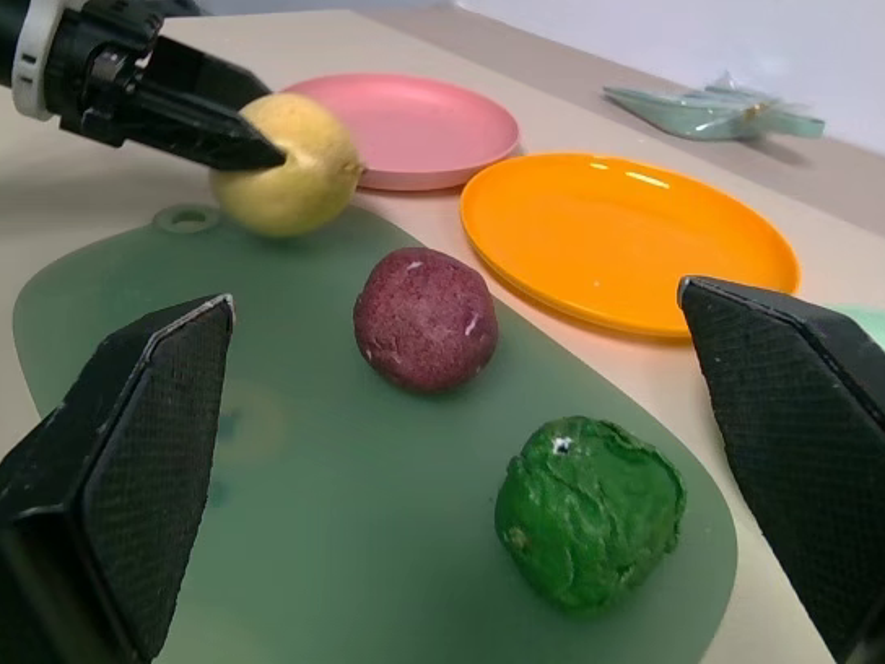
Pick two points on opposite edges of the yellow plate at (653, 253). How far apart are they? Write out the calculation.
Physical size ≈ 19.1 cm
Endpoints: (462, 200), (793, 292)
Apparent size = √((793 - 462)² + (292 - 200)²) = 344 px
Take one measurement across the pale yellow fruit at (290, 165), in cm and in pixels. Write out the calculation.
Physical size ≈ 7.0 cm
Endpoints: (259, 234), (319, 106)
Apparent size = √((319 - 259)² + (234 - 106)²) = 141 px
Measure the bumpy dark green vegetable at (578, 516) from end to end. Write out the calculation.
Physical size ≈ 5.5 cm
Endpoints: (524, 575), (647, 444)
Apparent size = √((647 - 524)² + (575 - 444)²) = 180 px
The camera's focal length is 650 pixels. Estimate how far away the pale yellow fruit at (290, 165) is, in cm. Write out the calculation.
Distance from the camera = focal length · physical size / apparent size = 650 · 7.0 / 141 = 32.3 cm
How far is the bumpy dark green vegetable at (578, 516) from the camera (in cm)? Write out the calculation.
Distance from the camera = focal length · physical size / apparent size = 650 · 5.5 / 180 = 19.9 cm
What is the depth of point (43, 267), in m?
0.325
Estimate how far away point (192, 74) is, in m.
0.331
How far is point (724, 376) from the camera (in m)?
0.087
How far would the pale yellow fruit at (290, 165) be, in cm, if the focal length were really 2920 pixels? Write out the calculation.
Distance from the camera = focal length · physical size / apparent size = 2920 · 7.0 / 141 = 145.0 cm
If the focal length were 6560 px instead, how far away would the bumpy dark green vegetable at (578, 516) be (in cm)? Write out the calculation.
Distance from the camera = focal length · physical size / apparent size = 6560 · 5.5 / 180 = 200.4 cm
